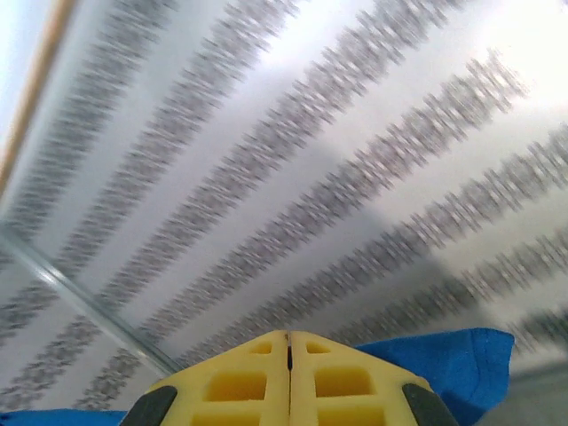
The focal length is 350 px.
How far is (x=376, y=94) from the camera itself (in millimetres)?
472

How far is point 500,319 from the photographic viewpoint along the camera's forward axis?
0.596m

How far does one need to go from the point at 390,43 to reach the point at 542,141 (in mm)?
230

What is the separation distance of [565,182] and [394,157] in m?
0.222

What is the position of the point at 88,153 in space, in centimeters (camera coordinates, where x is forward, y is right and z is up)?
(67.1, -38.0, 12.2)

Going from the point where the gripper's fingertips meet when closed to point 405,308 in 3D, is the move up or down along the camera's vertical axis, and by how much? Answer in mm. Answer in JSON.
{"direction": "down", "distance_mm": 134}

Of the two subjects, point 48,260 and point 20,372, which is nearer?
point 20,372

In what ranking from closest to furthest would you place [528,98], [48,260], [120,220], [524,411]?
[528,98] → [524,411] → [120,220] → [48,260]

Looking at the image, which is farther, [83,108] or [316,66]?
[83,108]

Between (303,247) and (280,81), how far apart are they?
0.949 ft

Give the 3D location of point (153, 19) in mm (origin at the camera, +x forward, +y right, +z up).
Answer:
(507, -191, 290)

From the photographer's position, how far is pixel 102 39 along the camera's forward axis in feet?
1.792

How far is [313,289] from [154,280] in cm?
37.7

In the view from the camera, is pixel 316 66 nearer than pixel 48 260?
Yes

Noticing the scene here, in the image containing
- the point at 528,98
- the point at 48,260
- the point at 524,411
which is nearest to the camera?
the point at 528,98

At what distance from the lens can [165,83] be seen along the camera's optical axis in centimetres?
55.4

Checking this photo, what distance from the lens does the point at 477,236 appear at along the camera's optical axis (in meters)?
0.533

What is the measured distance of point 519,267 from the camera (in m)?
0.538

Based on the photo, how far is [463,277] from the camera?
575mm

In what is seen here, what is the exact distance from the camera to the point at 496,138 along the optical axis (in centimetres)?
45.5

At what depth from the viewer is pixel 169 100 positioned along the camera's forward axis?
0.567m

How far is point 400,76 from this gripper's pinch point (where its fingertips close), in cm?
44.5

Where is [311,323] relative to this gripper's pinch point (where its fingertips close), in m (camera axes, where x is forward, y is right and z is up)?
(0.642, 0.058, -0.189)

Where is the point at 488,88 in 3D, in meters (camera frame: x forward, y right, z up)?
(0.429, 0.254, 0.159)

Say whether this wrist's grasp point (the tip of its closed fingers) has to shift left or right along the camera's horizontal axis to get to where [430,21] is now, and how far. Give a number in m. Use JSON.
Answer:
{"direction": "right", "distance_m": 0.174}

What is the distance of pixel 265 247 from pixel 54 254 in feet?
1.851

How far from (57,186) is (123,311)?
35.8 centimetres
